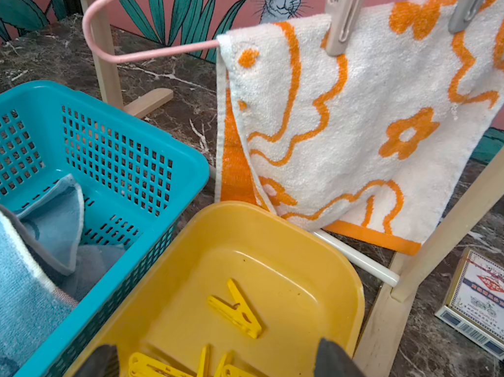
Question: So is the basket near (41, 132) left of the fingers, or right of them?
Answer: Left, that's it.

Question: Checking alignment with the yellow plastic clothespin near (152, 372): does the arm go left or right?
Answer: Going by the photo, left.

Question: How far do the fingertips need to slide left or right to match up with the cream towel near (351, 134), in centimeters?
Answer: About 11 centimeters to the right.

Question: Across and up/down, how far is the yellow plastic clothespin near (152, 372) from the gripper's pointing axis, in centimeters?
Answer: Move 5 centimeters to the left and 17 centimeters down.

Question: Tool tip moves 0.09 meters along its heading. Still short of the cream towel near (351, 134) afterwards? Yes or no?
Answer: Yes

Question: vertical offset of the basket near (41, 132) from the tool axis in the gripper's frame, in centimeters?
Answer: The gripper's vertical error to the basket near (41, 132), expressed in its own frame, is 5 centimeters down.

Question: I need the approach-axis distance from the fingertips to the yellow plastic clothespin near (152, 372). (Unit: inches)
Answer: Roughly 4 inches ahead of the tips.

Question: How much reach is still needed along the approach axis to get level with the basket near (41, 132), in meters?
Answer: Approximately 0.32 meters.

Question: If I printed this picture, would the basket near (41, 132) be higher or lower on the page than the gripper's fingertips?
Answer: In the picture, the basket near (41, 132) appears higher than the gripper's fingertips.

